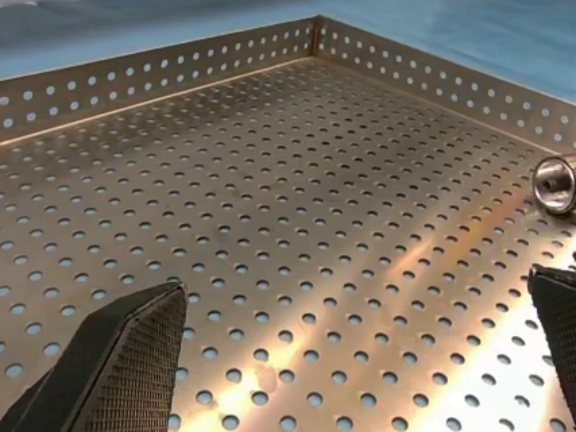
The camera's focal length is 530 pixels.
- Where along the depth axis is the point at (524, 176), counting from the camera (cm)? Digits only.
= 36
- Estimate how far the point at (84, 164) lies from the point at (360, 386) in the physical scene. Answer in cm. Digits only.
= 22
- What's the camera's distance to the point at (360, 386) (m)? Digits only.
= 0.21
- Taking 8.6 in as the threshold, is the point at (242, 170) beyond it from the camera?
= yes
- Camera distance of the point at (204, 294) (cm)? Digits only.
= 25
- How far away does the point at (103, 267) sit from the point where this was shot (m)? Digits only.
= 0.26
